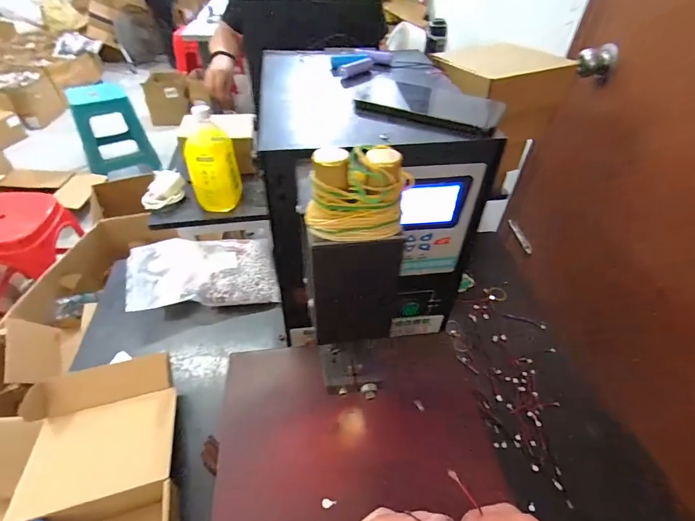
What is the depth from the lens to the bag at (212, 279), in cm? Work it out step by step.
Edge pixels: (125, 276), (274, 268)
True span across the view ≈ 27.2 cm
Span in pixels = √((274 − 125)² + (276 − 268)²) = 149 px
Focal length ≈ 380 px
Distance from the camera = focal length × true span / span in pixels = 380 × 27.2 / 149 = 69.4 cm
